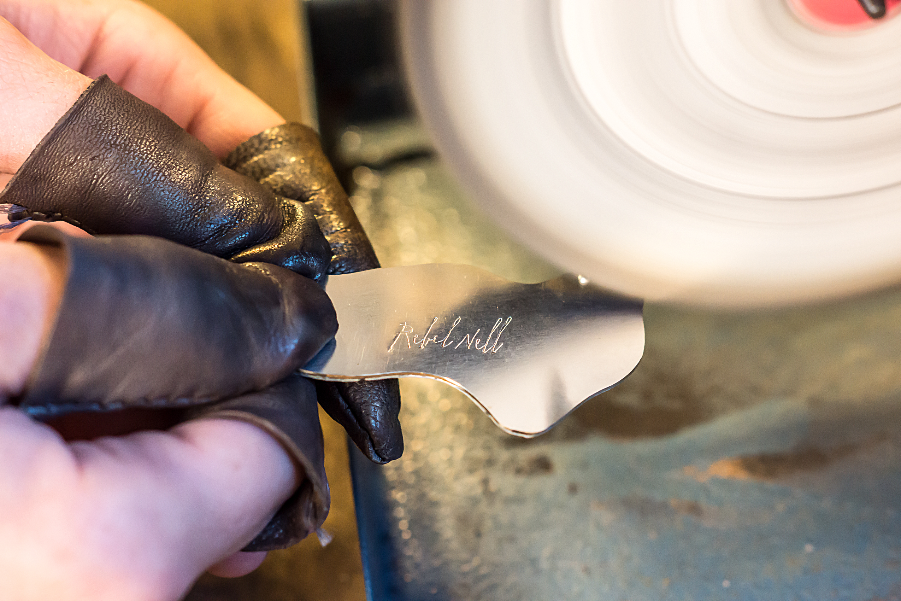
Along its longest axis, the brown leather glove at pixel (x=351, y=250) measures 6.2 cm.
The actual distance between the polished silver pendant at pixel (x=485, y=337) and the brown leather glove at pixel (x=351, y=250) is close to 2.8 cm.
